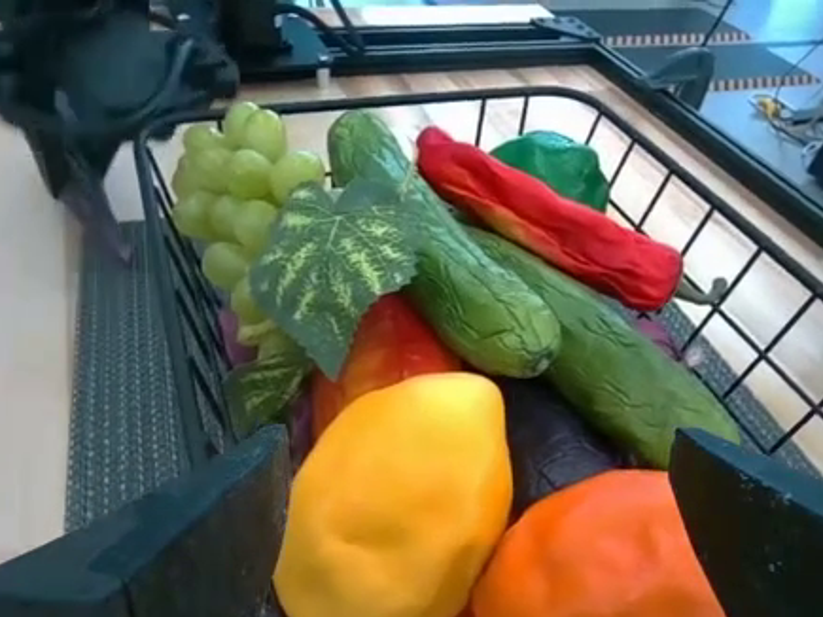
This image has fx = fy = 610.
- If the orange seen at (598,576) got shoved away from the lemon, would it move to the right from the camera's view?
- yes
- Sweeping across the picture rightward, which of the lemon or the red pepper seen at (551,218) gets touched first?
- the lemon
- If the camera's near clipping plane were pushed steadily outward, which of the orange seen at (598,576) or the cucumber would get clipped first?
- the orange
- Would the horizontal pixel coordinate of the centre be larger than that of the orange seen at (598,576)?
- no
